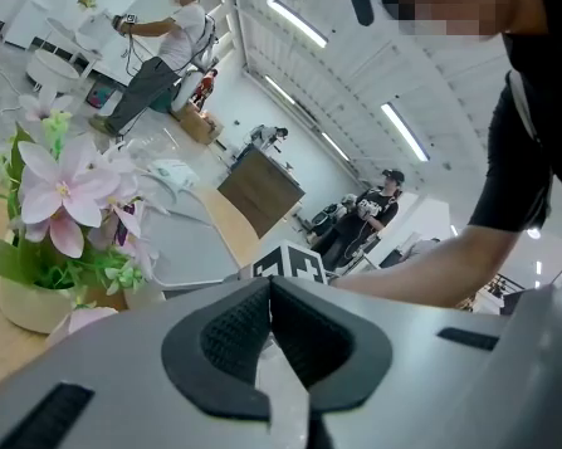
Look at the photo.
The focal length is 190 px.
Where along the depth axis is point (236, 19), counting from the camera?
Approximately 269 centimetres
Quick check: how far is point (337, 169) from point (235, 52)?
Approximately 458 centimetres
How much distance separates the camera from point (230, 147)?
Approximately 471 centimetres
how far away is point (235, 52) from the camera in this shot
Approximately 386 centimetres
